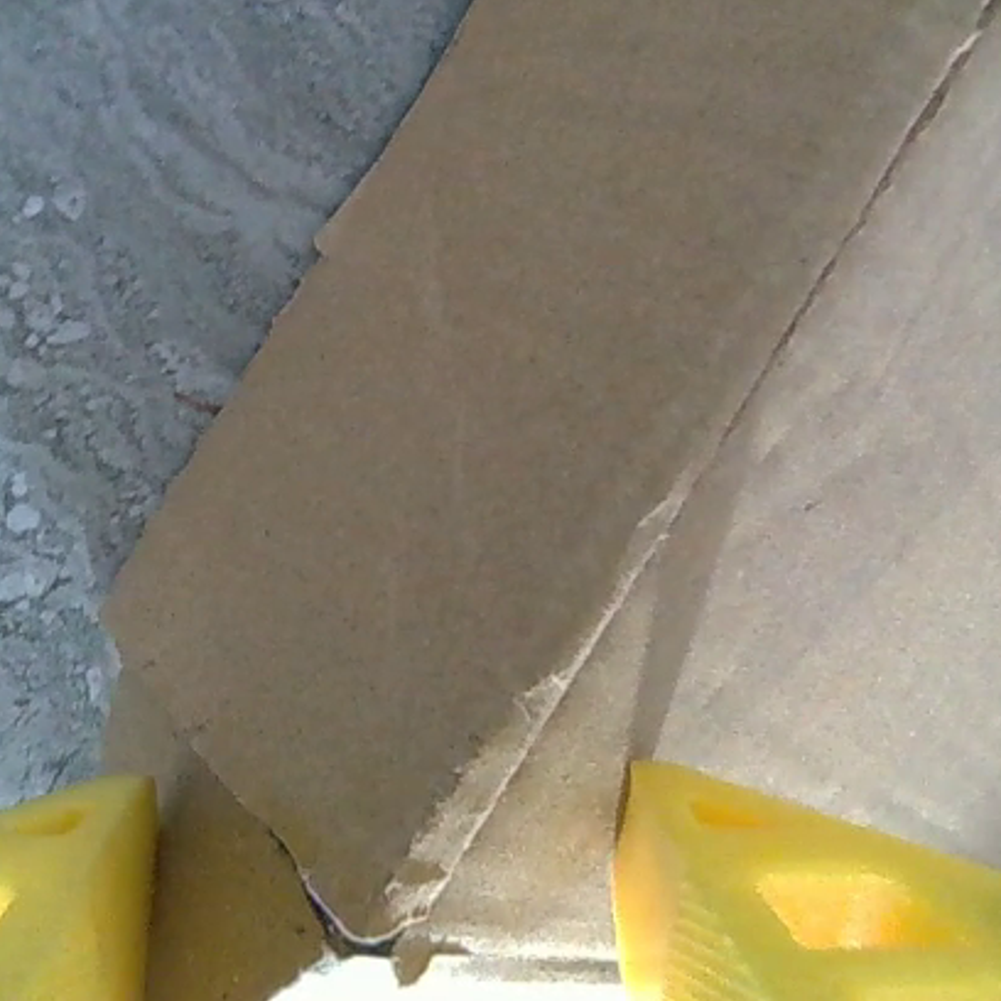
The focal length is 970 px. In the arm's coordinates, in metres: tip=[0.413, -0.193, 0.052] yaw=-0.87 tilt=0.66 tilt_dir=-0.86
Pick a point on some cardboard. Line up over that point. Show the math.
Cardboard: at (685, 410)
Going straight down, the gripper lands at: (376, 825)
Gap right in the picture ~ 0.020 m
Gap up in the picture ~ 0.044 m
Picture right, in the arm's axes = (cos(yaw), sin(yaw)) = (cos(-0.87), sin(-0.87)) = (0.645, -0.764)
Picture up, in the arm's axes = (-sin(yaw), cos(yaw)) = (0.764, 0.645)
Move = gap right * picture right + gap up * picture up = 0.020 * (0.645, -0.764) + 0.044 * (0.764, 0.645) = (0.047, 0.013) m
Target = tip + move = (0.413, -0.193) + (0.047, 0.013) = (0.460, -0.180) m
Length of the move = sqrt(0.047**2 + 0.013**2) = 0.049 m
Lined up to begin with (within 0.02 m)? 0.049 >= 0.02, so no
